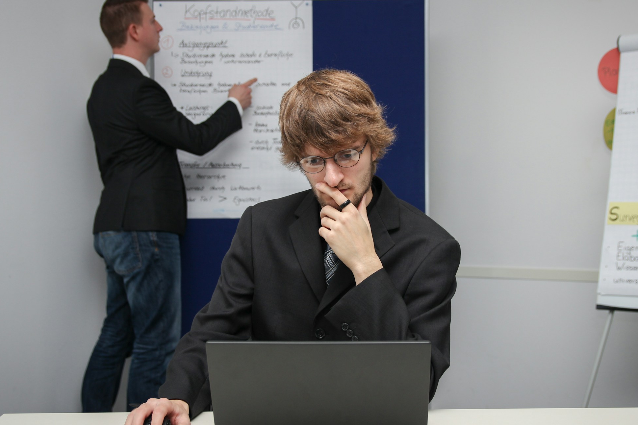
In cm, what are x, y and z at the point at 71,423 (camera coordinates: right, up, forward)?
(-48, -41, 108)

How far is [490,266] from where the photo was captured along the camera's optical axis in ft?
9.39

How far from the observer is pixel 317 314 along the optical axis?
1.27m

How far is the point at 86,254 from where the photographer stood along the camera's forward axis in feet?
8.62

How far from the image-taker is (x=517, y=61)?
9.21ft

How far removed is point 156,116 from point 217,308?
132cm

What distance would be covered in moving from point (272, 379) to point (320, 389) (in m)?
0.08

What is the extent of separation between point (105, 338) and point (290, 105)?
5.55 feet

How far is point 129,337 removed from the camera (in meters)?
2.56

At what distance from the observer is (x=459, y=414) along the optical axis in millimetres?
1100

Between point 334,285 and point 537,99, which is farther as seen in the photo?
point 537,99

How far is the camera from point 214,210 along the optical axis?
267cm

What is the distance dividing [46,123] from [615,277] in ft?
7.99

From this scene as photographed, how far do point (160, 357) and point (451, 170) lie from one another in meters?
1.70

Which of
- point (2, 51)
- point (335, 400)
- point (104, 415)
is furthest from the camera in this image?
point (2, 51)

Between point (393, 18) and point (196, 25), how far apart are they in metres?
0.95

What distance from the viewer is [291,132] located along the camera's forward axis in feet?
4.25

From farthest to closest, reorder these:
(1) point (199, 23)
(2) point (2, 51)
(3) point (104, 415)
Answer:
(1) point (199, 23) → (2) point (2, 51) → (3) point (104, 415)

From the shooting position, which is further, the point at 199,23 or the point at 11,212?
the point at 199,23

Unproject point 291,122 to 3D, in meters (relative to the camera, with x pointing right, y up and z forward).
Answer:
(-0.06, 0.21, 1.30)

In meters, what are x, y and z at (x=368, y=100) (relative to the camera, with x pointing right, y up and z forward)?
(0.12, 0.27, 1.34)

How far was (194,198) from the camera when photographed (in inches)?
106
